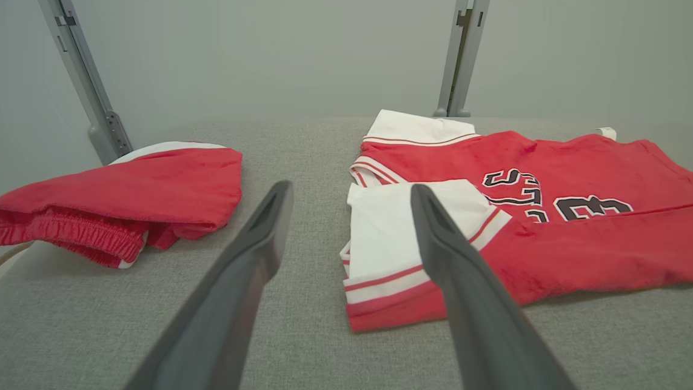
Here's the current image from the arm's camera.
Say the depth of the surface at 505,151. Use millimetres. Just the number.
358
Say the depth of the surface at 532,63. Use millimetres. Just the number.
797
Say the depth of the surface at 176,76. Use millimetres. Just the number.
796
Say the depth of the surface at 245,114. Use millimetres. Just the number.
867
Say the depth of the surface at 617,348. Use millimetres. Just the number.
209
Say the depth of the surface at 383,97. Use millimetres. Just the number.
855
